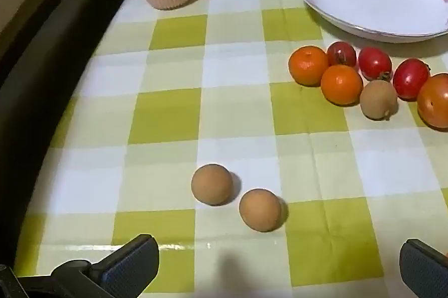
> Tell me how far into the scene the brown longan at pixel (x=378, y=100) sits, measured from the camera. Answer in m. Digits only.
0.269
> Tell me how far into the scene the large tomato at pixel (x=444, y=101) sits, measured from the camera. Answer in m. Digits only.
0.255
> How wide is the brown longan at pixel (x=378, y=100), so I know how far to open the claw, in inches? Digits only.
1.2
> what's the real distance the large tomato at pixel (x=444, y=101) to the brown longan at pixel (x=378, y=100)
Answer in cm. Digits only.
4.9
